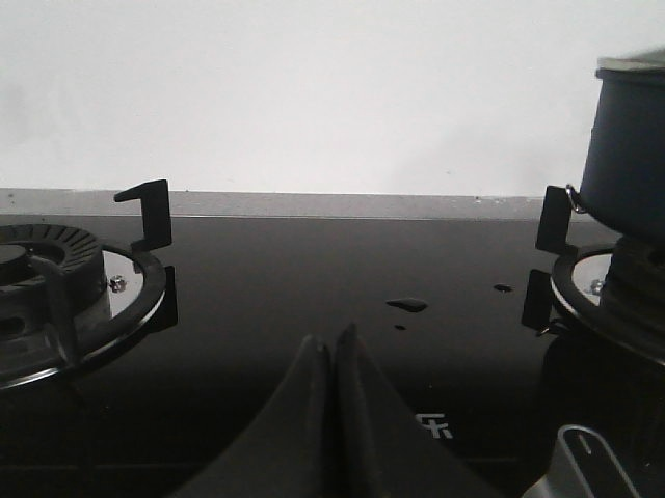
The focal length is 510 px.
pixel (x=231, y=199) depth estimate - 540 millimetres
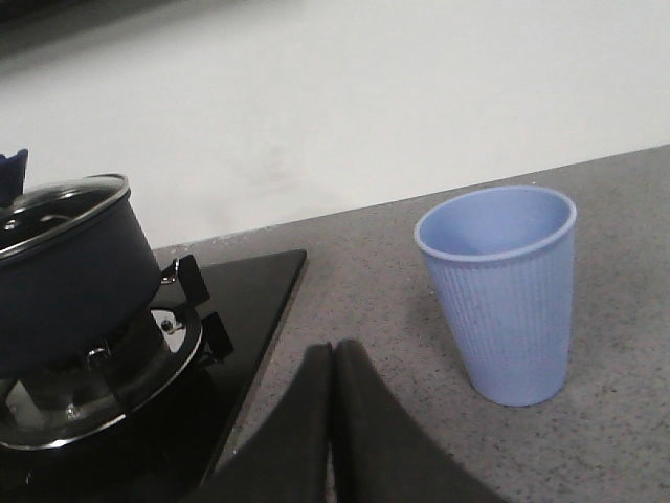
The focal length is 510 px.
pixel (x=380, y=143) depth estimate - 593 millimetres
